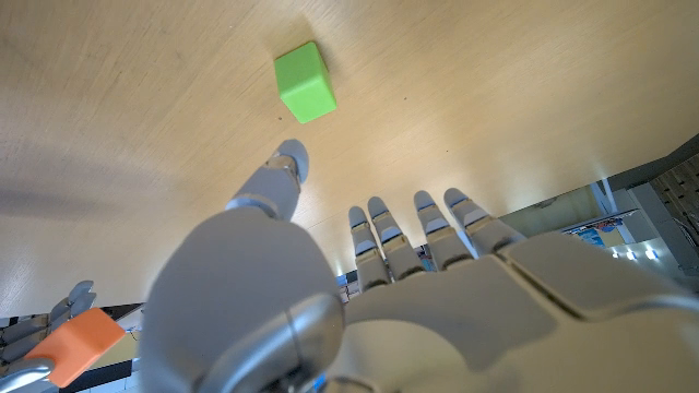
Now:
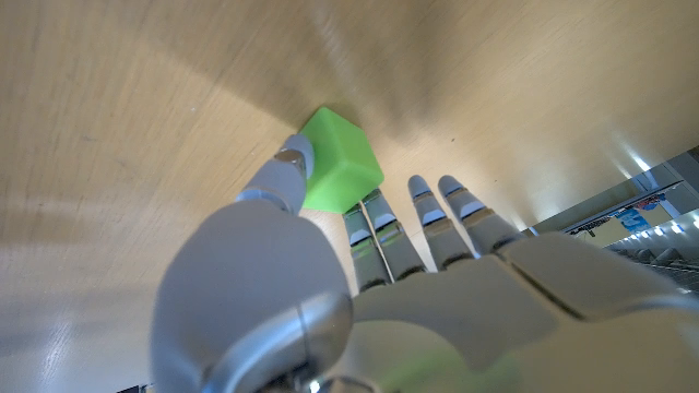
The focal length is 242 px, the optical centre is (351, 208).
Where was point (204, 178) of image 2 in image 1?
[227, 79]
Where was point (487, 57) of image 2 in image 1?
[419, 33]
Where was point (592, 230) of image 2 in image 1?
hidden
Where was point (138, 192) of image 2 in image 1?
[183, 79]
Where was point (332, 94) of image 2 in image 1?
[317, 35]
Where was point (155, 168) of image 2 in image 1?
[199, 63]
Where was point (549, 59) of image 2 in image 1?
[465, 45]
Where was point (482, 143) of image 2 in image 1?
[426, 105]
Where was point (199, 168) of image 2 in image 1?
[226, 70]
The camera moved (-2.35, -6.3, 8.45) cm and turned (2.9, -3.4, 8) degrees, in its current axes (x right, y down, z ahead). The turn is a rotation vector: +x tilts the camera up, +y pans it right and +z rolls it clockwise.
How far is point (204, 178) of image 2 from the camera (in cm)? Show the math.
In image 1: (227, 79)
Lens distortion: small, but non-square pixels can throw off triangulation
Estimated depth ≈ 14.4 cm
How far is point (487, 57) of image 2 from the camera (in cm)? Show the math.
In image 1: (419, 33)
Lens distortion: small, but non-square pixels can throw off triangulation
Estimated depth ≈ 13.9 cm
